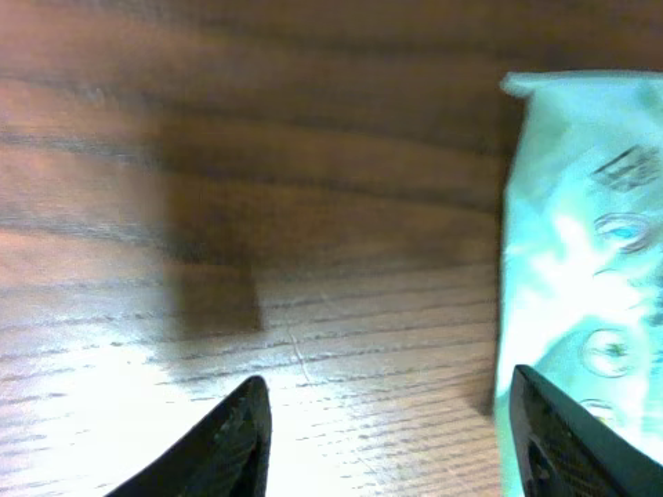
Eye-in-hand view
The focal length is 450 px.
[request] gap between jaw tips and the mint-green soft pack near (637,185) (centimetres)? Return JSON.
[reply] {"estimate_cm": 8.7}
